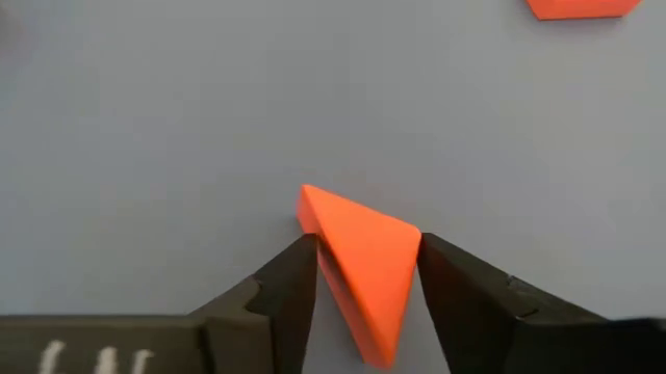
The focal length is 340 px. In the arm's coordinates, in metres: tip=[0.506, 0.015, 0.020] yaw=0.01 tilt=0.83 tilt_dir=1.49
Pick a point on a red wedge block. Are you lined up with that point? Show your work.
Red wedge block: pixel (363, 265)
Spot straight below the gripper: (366, 245)
Error right in the image ≈ -0.004 m
Error up in the image ≈ -0.010 m
Image right, in the arm's axes = (cos(yaw), sin(yaw)) = (cos(0.01), sin(0.01)) = (1.000, 0.010)
Image up, in the arm's axes = (-sin(yaw), cos(yaw)) = (-0.010, 1.000)
Move = error right · image right + error up · image up = -0.004 · (1.000, 0.010) + (-0.010) · (-0.010, 1.000) = (-0.004, -0.010) m
Goal = tip + move = (0.506, 0.015) + (-0.004, -0.010) = (0.502, 0.005) m
Length of the move = √((-0.004)² + (-0.010)²) = 0.011 m
Lined up (within 0.02 m)? 0.011 < 0.02, so yes
